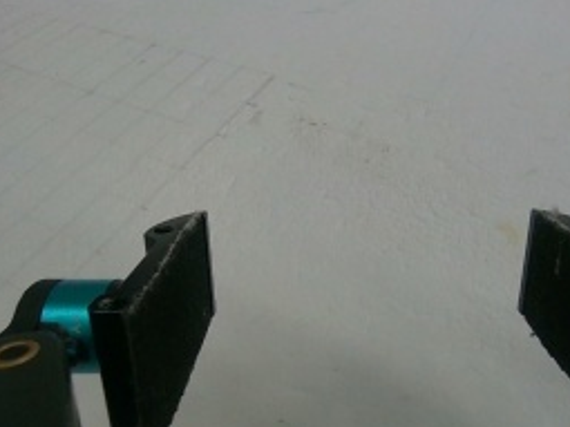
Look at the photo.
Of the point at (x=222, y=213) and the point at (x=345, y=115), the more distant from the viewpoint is the point at (x=345, y=115).
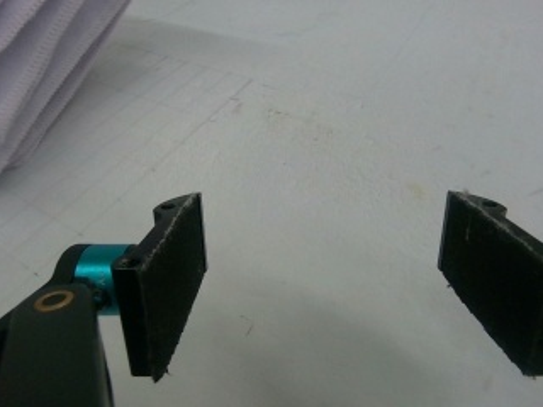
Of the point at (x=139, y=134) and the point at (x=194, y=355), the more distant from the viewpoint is the point at (x=139, y=134).
